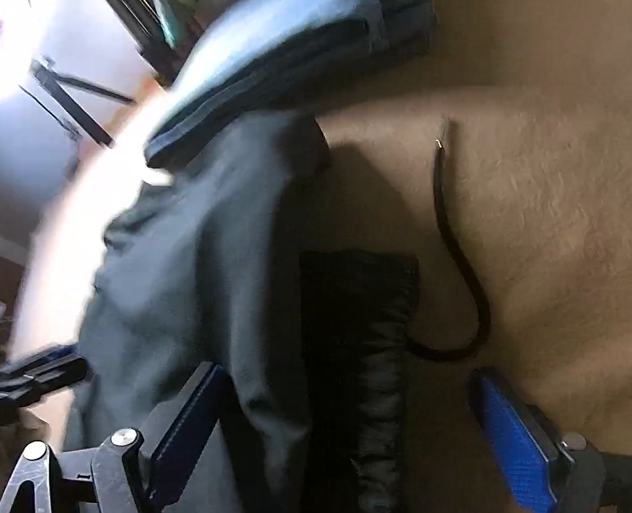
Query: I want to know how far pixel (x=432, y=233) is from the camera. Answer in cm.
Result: 13.6 cm.
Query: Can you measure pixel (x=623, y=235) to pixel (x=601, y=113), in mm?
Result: Roughly 59 mm in a straight line.
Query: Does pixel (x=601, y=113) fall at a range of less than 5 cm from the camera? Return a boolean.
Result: false
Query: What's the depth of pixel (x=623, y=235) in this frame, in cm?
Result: It's about 8.5 cm away.
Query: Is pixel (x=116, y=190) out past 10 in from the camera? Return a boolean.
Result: true
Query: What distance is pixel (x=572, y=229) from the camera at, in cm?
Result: Estimated at 9.8 cm.
